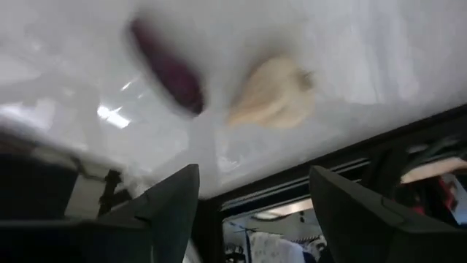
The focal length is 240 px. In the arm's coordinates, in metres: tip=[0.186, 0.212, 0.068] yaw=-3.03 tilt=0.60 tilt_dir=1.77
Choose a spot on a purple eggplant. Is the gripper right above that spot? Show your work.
Purple eggplant: at (169, 69)
Where the gripper would land: (247, 93)
Error right in the image ≈ -0.043 m
Error up in the image ≈ 0.013 m
Image right, in the arm's axes = (cos(yaw), sin(yaw)) = (cos(-3.03), sin(-3.03)) = (-0.994, -0.111)
Image up, in the arm's axes = (-sin(yaw), cos(yaw)) = (0.111, -0.994)
Move = error right × image right + error up × image up = -0.043 × (-0.994, -0.111) + 0.013 × (0.111, -0.994) = (0.044, -0.008) m
New position = tip + move = (0.186, 0.212) + (0.044, -0.008) = (0.230, 0.204) m
Length of the move = √(0.044² + (-0.008)²) = 0.045 m
Lined up (within 0.02 m)? 0.045 ≥ 0.02, so no
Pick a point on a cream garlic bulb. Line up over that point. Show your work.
Cream garlic bulb: at (273, 93)
Where the gripper would land: (247, 93)
Error right in the image ≈ 0.013 m
Error up in the image ≈ 0.009 m
Image right, in the arm's axes = (cos(yaw), sin(yaw)) = (cos(-3.03), sin(-3.03)) = (-0.994, -0.111)
Image up, in the arm's axes = (-sin(yaw), cos(yaw)) = (0.111, -0.994)
Move = error right × image right + error up × image up = 0.013 × (-0.994, -0.111) + 0.009 × (0.111, -0.994) = (-0.012, -0.010) m
New position = tip + move = (0.186, 0.212) + (-0.012, -0.010) = (0.174, 0.202) m
Length of the move = √((-0.012)² + (-0.010)²) = 0.016 m
Already lined up (within 0.02 m)? 0.016 < 0.02, so yes
